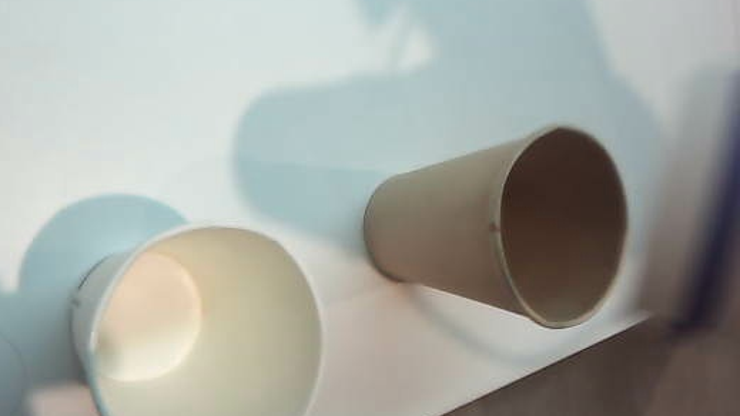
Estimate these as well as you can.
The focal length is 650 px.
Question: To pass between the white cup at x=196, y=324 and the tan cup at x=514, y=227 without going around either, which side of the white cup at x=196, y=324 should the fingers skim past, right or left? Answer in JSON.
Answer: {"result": "right"}

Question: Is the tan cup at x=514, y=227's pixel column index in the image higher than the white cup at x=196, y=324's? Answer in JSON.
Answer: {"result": "yes"}

